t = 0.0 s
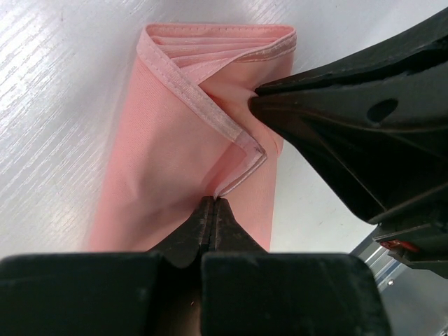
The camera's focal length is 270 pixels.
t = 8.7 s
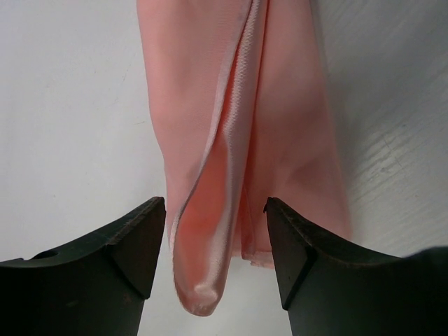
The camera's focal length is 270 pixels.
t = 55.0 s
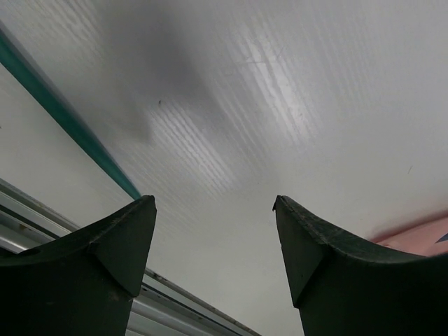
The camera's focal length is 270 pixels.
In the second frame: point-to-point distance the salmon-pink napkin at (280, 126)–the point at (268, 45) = 4.4 cm
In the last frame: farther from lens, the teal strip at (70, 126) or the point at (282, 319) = The point at (282, 319)
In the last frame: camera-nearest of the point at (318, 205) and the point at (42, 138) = The point at (42, 138)
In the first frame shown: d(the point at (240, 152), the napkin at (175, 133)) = 3.7 cm
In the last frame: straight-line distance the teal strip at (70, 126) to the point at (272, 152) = 12.8 cm
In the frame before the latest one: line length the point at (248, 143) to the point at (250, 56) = 4.6 cm
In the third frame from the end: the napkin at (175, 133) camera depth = 12.0 cm
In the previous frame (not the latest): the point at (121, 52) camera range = 19.3 cm
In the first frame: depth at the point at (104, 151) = 12.8 cm
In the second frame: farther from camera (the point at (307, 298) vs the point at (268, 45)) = The point at (268, 45)
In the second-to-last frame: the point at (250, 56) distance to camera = 14.1 cm
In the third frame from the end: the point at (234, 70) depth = 12.4 cm
